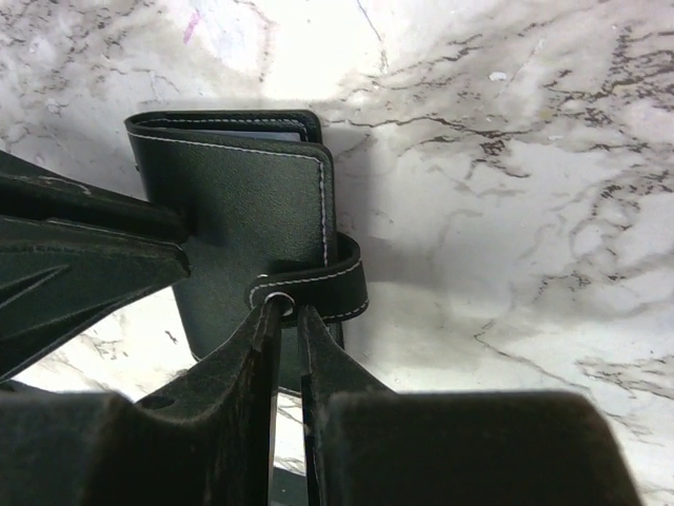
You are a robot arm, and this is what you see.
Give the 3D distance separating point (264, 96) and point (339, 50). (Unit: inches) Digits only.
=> 1
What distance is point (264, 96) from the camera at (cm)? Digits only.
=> 14
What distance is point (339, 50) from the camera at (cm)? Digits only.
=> 12
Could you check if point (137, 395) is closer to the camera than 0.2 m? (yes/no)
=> no
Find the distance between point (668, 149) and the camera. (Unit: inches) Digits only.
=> 4
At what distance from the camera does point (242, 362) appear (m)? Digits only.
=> 0.09
